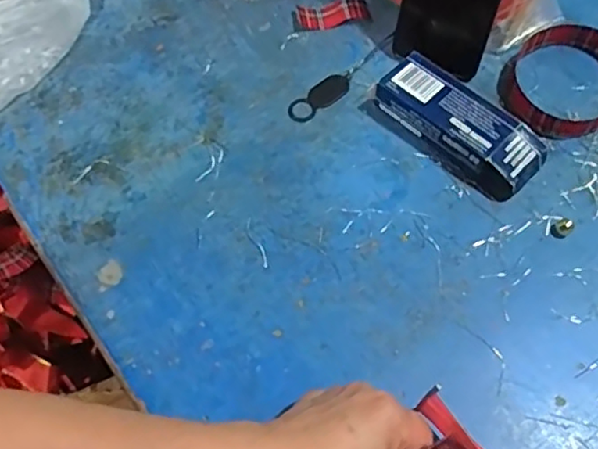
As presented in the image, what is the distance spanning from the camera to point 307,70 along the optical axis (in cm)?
54.6

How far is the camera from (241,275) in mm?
467

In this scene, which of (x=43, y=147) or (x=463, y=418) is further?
(x=43, y=147)

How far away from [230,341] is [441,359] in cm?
15.1

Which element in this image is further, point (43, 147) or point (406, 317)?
point (43, 147)

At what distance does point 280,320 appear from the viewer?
17.60 inches

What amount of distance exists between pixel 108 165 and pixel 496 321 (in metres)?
0.333

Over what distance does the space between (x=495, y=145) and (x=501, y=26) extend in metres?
0.133

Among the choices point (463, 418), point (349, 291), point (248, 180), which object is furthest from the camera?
point (248, 180)

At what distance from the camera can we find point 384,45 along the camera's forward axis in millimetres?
549

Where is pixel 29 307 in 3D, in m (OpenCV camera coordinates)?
(-0.341, 0.104, 0.796)

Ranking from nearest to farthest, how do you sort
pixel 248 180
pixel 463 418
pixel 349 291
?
1. pixel 463 418
2. pixel 349 291
3. pixel 248 180

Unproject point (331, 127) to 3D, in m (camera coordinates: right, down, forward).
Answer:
(0.027, -0.083, 0.520)

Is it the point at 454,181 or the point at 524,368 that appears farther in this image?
the point at 454,181

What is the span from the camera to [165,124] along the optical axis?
20.92 inches

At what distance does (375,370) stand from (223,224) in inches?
6.43

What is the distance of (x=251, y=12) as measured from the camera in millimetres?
583

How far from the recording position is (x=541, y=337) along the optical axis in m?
0.432

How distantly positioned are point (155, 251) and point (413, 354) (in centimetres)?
20.9

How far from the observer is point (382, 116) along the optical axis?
1.715 ft

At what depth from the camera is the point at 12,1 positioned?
1.861ft

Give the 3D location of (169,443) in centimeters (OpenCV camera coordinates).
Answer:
(-6.9, 11.7, 33.0)

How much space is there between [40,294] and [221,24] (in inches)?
17.36
